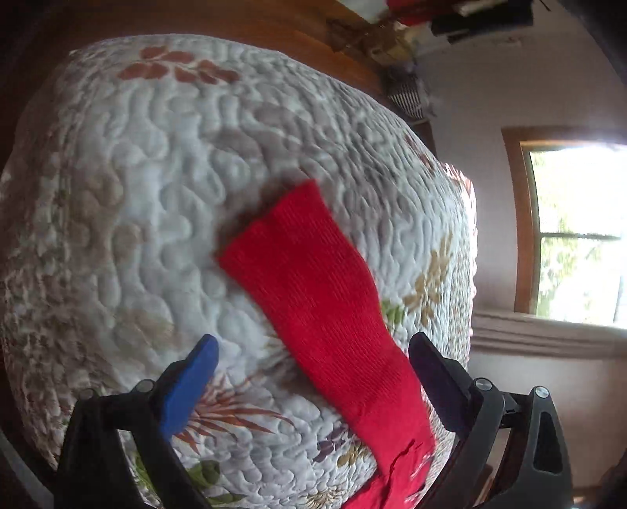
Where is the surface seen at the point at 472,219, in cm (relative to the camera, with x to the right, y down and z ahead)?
(91.1, -26.8, 114.2)

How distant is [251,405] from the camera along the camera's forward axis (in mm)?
165

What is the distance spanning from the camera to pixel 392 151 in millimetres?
238

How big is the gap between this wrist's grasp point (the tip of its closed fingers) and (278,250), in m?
0.06

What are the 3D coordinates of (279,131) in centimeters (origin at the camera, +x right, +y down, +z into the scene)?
(-2.5, -10.1, 15.8)

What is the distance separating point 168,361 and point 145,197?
0.325 ft

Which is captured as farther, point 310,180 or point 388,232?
point 388,232

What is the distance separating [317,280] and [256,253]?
50mm

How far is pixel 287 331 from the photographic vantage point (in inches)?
6.61

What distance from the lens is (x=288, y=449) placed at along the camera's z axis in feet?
0.57

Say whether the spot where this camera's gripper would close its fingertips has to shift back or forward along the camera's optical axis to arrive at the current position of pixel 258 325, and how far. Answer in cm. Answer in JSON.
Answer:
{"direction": "forward", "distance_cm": 2.4}

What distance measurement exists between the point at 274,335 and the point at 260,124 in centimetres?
15.3

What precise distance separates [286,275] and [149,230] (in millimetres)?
92

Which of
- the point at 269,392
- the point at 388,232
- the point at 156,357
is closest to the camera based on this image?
the point at 156,357

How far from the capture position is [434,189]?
0.27 metres

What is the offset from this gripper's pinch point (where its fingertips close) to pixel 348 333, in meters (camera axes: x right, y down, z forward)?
(0.031, 0.024, 0.070)

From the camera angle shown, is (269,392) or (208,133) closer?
(208,133)

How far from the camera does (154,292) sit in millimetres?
112

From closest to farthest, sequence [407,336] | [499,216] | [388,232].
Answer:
[388,232] → [407,336] → [499,216]

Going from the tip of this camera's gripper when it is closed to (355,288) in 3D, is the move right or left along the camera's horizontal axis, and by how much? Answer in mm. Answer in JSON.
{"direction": "right", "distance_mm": 35}

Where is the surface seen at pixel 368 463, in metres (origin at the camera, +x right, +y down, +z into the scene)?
(0.085, 0.303, 0.268)

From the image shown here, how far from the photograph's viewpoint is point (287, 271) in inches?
6.28

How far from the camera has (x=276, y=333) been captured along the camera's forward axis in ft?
0.54

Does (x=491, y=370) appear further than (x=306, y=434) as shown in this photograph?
Yes

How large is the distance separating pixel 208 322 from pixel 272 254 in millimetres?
59

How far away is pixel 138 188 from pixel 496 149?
2.15 meters

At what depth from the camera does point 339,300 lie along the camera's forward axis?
7.39 inches
